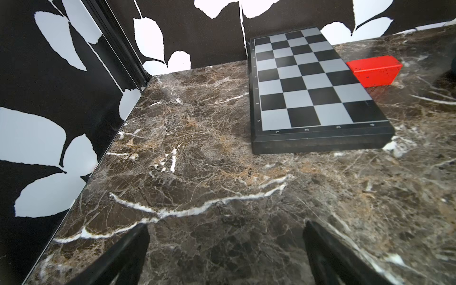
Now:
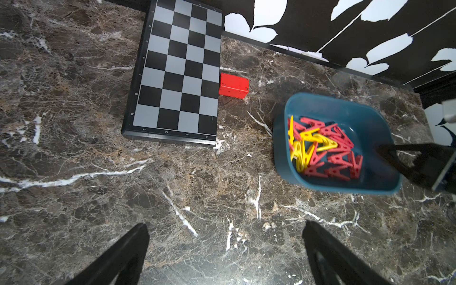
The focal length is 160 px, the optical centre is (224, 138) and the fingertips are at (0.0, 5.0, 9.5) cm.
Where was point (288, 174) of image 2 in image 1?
out of view
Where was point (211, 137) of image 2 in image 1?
[380, 123]
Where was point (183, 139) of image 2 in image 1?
[335, 134]
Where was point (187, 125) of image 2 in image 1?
[333, 117]
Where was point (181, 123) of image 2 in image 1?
[322, 117]
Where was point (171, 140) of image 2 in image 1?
[316, 141]
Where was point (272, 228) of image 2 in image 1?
out of view
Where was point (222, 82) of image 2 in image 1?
[354, 67]
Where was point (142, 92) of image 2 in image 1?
[263, 100]
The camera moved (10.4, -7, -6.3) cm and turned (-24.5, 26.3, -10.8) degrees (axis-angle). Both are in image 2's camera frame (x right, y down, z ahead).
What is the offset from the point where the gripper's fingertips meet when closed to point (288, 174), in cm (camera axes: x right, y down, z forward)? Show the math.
Same point in image 1: out of view, so can't triangulate
Estimated depth: about 27.6 cm
Right of the camera: about 11.1 cm
Down from the camera: about 5.9 cm
Offset = (right, down, depth) - fingertips = (11.1, 5.9, 27.6) - (0.0, 5.0, 9.5) = (11.1, 0.9, 18.1) cm
Would closing now pinch that exact spot? no
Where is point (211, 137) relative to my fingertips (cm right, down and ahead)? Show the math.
Same point in image 1: (380, 123)
Lens distortion: small
Corrected for the turn = (380, 123) rotated by (24.5, -26.3, 10.8) degrees = (289, 80)
Disparity in x = 289 - 211 = 78 px
Pixels from centre = 289 - 224 = 65 px
Depth = (focal length * move right - pixels from centre * move ahead) / disparity = (160 * 10.4 - 65 * (-6.3)) / 78 = (1664 - (-409.5)) / 78 = 2073.5 / 78 = 26.6 cm
Right of the camera = (x - centre x) * depth / focal length = (211 - 224) * 26.6 / 160 = -2.2 cm
Down from the camera = (y - centre y) * depth / focal length = (137 - 138) * 26.6 / 160 = -0.2 cm
Offset = (right, down, depth) - fingertips = (-2.2, -0.2, 26.6) - (0.0, 5.0, 9.5) = (-2.2, -5.2, 17.1) cm
Would closing now pinch that exact spot? no
